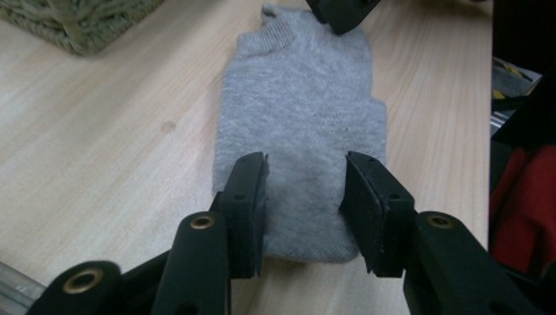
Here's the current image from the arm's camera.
point x=362, y=194/the sock at x=302, y=124 closer to camera - Point x=362, y=194
point x=371, y=173/point x=298, y=105 closer to camera - Point x=371, y=173
point x=302, y=239/point x=121, y=88 closer to camera - Point x=302, y=239
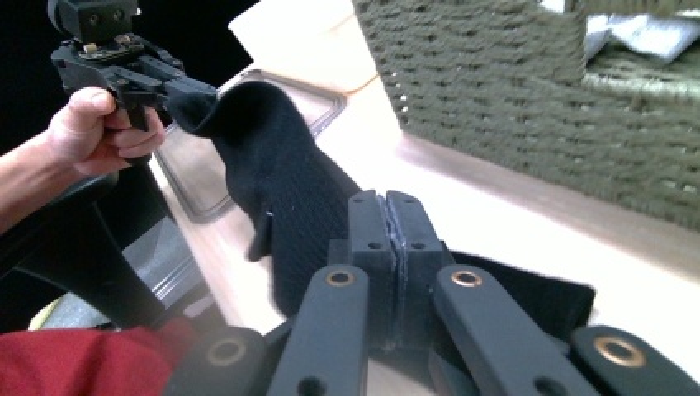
point x=85, y=296/point x=372, y=126 closer to camera - Point x=372, y=126
point x=573, y=198/point x=70, y=147 closer to camera - Point x=573, y=198
point x=113, y=73/point x=40, y=322 closer to camera - Point x=113, y=73
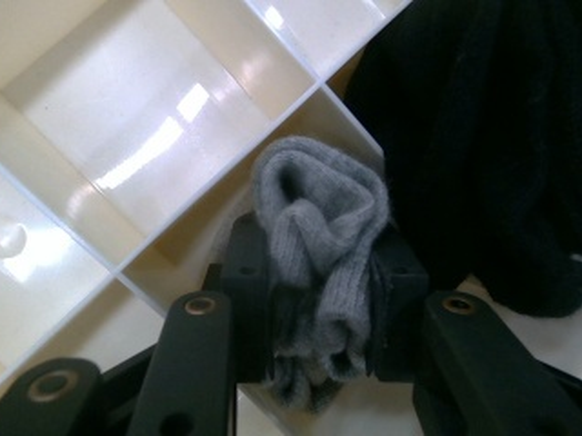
point x=10, y=238/point x=406, y=258 closer to camera - Point x=406, y=258
point x=262, y=82/the black sock at x=513, y=137 closer to camera - The black sock at x=513, y=137
